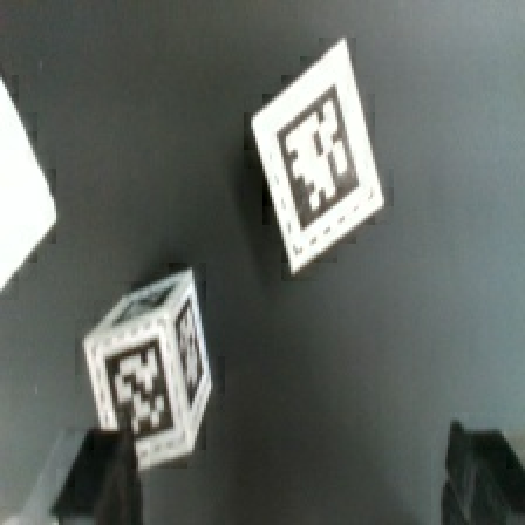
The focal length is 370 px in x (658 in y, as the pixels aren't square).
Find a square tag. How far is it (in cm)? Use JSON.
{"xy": [312, 137], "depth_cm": 11.3}
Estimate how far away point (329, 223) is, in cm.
11.6
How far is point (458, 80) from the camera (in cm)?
13.6
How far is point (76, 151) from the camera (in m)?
0.150
